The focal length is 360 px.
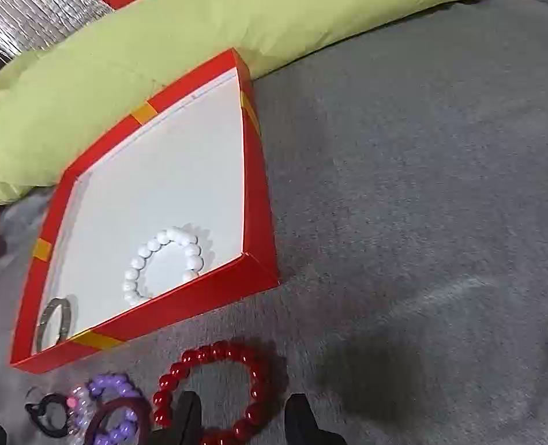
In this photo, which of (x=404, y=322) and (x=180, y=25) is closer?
(x=404, y=322)

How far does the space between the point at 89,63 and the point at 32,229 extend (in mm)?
323

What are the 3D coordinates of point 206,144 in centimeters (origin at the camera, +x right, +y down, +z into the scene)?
(-5.3, -6.5, 28.3)

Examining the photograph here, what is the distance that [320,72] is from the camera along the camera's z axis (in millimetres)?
300

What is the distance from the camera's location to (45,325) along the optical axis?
276mm

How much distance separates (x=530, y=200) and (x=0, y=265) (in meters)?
0.727

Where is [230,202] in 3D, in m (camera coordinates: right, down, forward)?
(-0.027, -0.013, 0.224)

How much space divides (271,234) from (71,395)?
0.180 meters

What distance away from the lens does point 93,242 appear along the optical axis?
299mm

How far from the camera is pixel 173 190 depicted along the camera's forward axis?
0.269 m

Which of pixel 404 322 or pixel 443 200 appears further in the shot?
pixel 443 200

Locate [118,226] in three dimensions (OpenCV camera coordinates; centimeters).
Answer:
(-13.3, -0.1, 28.7)

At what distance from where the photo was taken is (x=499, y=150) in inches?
6.64

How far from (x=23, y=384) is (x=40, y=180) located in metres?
0.286

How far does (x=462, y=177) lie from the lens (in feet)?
0.554

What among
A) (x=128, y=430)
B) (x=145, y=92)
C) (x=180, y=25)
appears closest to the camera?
(x=128, y=430)

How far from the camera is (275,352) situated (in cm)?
15.4

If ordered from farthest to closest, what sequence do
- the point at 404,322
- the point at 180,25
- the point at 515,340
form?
the point at 180,25 > the point at 404,322 > the point at 515,340

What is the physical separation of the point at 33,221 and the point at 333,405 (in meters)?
0.583

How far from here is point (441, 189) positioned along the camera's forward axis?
0.170 metres

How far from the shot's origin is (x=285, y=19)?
30.5 cm

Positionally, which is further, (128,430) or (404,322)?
(128,430)

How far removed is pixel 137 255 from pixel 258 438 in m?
0.166
